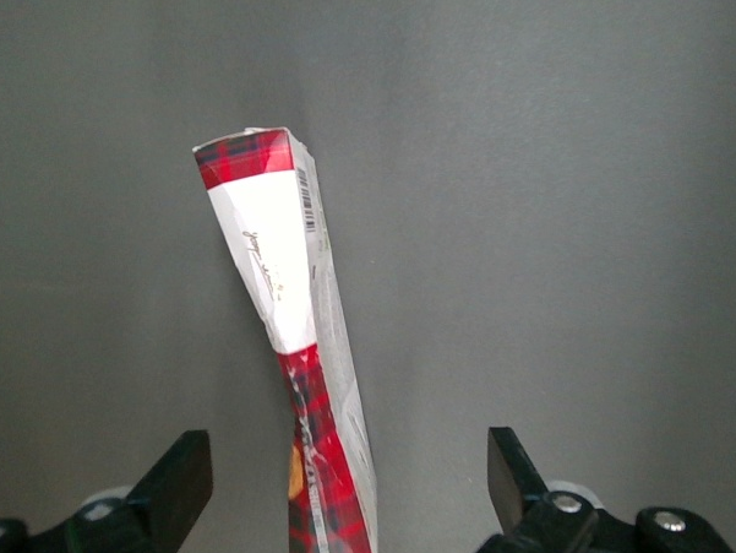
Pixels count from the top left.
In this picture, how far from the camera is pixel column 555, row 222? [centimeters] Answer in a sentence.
The z-distance from the camera to pixel column 555, row 222 is 29.6 centimeters.
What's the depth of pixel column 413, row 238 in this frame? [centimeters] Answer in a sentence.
Looking through the camera, pixel column 413, row 238 is about 30.0 centimeters away.
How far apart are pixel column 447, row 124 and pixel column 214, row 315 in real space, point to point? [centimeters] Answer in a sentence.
The direct distance between pixel column 447, row 124 and pixel column 214, row 315 works out to 19.1 centimeters.
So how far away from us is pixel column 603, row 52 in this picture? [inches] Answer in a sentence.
The distance between the lens and pixel column 603, row 52 is 11.2 inches.
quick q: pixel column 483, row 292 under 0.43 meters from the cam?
yes
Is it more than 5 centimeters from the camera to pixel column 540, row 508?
yes
